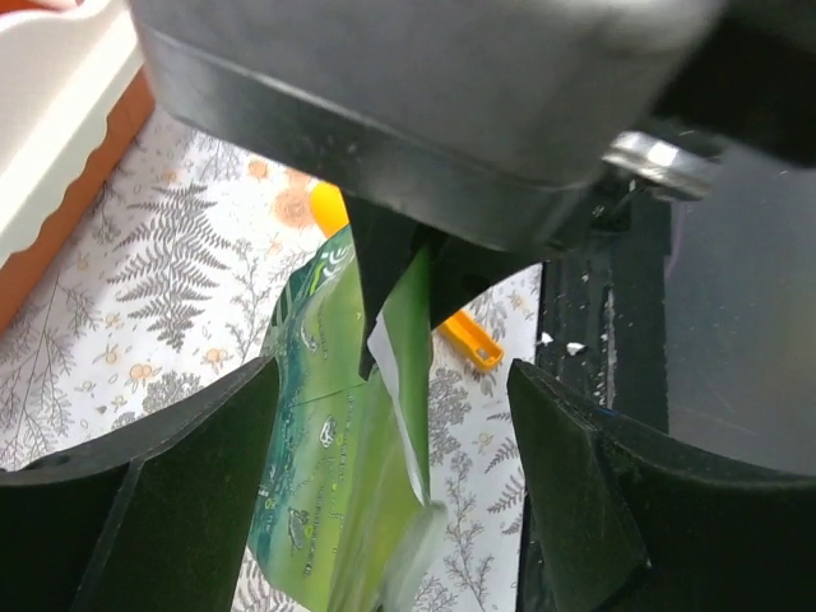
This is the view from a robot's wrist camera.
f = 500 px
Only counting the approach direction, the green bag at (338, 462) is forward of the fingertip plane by 11 mm.
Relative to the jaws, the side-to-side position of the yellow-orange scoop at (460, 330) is 53 mm right.
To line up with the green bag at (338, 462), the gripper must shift left.
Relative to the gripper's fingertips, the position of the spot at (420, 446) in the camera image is lower.
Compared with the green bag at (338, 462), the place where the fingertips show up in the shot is higher.
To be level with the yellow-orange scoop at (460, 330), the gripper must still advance 175 mm.
